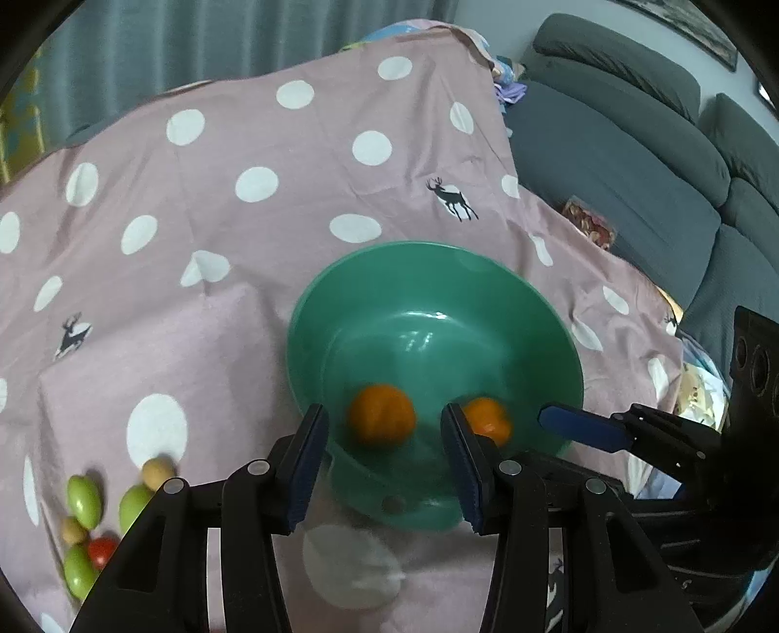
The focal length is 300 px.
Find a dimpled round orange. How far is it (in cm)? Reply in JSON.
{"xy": [382, 418], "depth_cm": 18.8}
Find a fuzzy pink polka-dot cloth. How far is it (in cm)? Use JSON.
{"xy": [160, 249], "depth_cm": 30.4}
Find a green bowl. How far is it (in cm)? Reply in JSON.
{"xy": [436, 322], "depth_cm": 28.2}
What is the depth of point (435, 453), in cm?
21.2
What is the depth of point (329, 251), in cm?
34.2
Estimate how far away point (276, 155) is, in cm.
40.1
